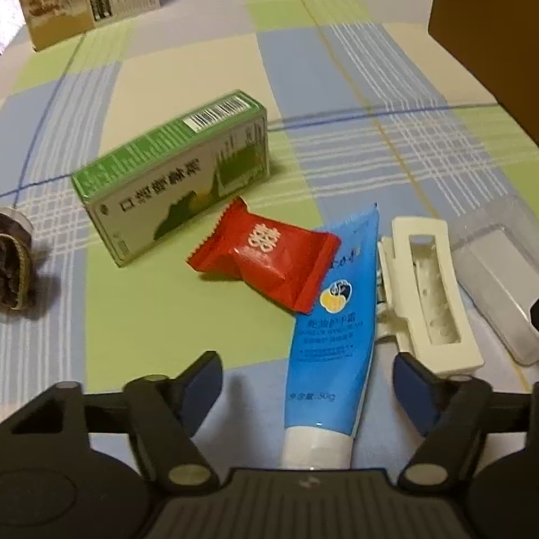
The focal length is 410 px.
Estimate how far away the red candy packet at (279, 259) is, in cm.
21.2
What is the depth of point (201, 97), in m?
0.312
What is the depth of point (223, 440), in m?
0.168
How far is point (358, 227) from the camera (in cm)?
20.6
